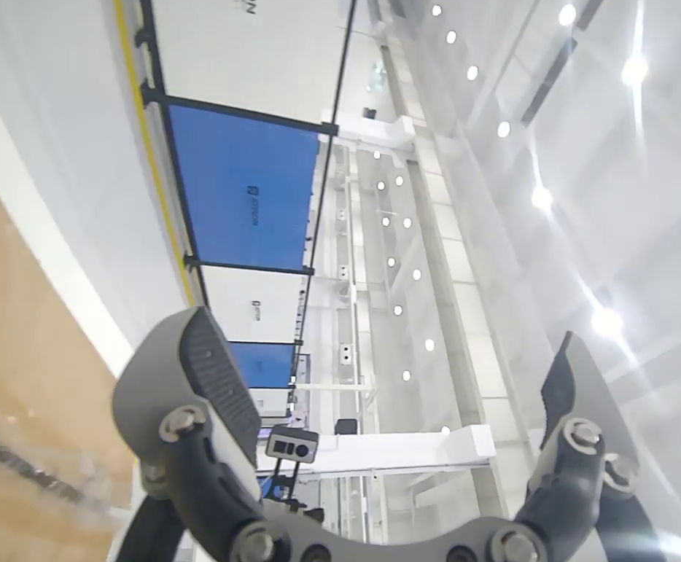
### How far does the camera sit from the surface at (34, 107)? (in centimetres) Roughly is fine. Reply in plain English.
141 centimetres from the camera.

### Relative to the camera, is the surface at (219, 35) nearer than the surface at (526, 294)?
yes

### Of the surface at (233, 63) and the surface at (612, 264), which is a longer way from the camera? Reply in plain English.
The farther one is the surface at (612, 264).

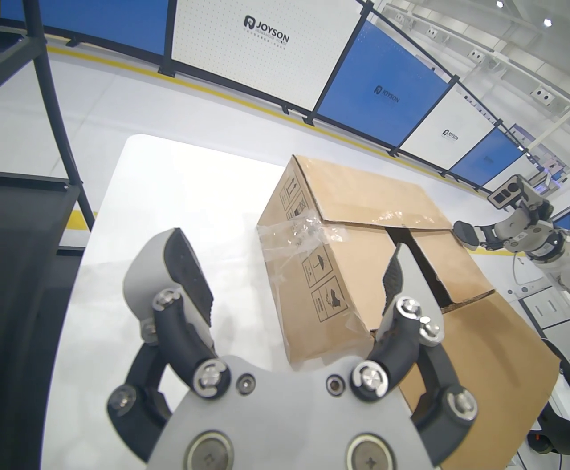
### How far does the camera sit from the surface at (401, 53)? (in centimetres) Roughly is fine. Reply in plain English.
203 centimetres from the camera.

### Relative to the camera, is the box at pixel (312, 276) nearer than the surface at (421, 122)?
yes

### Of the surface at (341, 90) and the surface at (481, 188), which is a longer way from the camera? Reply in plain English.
The farther one is the surface at (481, 188).

